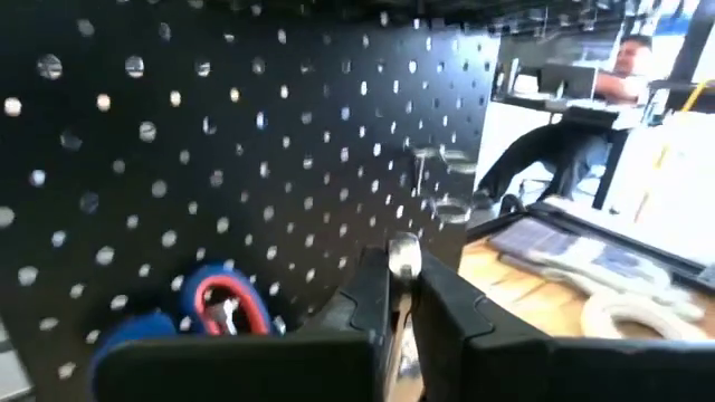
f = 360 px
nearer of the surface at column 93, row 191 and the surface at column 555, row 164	The surface at column 93, row 191.
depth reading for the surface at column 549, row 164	243 cm.
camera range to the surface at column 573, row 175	231 cm.
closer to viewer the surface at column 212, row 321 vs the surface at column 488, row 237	The surface at column 212, row 321.
